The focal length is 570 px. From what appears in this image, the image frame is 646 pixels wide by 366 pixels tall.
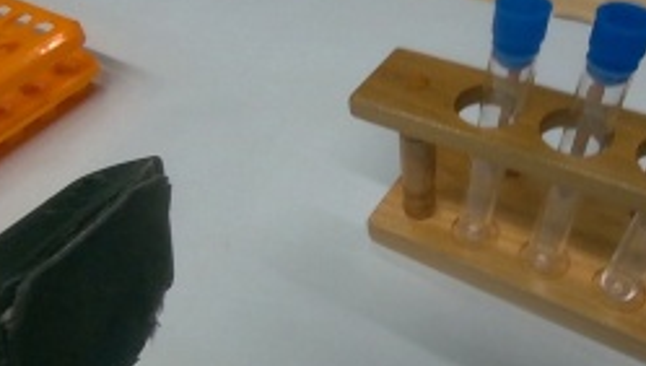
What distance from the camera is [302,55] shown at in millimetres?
367

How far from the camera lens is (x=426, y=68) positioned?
0.201m

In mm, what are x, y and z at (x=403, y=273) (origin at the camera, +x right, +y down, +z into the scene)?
(35, 39, 244)

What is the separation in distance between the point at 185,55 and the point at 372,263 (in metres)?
0.215

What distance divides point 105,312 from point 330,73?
11.41 inches

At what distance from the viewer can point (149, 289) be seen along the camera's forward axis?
0.082m

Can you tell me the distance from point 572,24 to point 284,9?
0.663 ft

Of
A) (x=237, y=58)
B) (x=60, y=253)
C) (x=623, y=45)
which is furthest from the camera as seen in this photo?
(x=237, y=58)

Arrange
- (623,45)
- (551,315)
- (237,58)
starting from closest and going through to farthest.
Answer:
(623,45)
(551,315)
(237,58)

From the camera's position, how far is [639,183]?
0.495 ft

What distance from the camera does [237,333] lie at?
0.240 m

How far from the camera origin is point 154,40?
0.407 meters

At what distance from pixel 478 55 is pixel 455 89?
163 mm

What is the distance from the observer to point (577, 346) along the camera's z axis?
20.9cm

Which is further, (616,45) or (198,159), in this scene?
(198,159)

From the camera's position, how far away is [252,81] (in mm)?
356

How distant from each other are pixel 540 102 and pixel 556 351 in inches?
3.83

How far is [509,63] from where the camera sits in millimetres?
159

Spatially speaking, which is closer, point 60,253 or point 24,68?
point 60,253

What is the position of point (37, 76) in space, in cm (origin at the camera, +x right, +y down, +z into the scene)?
(-15.9, -6.0, 33.2)

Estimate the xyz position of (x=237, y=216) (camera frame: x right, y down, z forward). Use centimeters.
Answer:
(-4.1, 1.6, 28.3)

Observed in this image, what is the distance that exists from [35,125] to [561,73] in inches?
12.48

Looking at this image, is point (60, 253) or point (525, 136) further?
point (525, 136)
